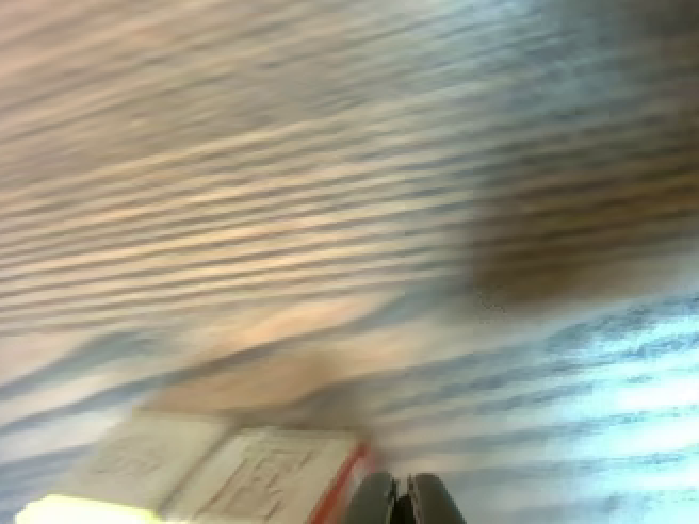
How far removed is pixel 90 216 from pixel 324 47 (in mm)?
64

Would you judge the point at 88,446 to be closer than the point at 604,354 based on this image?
No

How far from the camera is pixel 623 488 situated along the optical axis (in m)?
0.116

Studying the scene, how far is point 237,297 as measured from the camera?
0.442ft

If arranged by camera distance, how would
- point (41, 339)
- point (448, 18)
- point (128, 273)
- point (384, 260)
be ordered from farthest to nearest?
point (41, 339), point (128, 273), point (384, 260), point (448, 18)

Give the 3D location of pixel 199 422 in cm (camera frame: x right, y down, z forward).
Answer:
(-3.2, 3.5, 15.3)

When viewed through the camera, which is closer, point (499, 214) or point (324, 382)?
point (499, 214)

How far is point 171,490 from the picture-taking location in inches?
5.19

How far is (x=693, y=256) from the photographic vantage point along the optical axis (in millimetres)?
95

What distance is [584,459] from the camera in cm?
11.6

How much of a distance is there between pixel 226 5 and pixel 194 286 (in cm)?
5.5

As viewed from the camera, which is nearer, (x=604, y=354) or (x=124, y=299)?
(x=604, y=354)

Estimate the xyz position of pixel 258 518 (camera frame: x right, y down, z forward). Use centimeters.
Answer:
(-1.5, 4.4, 12.0)

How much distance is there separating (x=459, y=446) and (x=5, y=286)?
0.109 m

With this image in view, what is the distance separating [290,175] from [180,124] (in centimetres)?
2.3

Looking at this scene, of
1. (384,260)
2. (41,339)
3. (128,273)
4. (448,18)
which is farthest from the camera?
(41,339)

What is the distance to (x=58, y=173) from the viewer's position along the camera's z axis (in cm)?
14.1

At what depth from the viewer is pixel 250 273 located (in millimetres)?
131

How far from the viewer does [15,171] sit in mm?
146

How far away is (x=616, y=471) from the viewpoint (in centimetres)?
11.5

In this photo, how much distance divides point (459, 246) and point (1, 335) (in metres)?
0.120

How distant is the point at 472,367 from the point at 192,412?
0.067 m

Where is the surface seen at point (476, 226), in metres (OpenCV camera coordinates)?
(0.020, -0.006, 0.107)
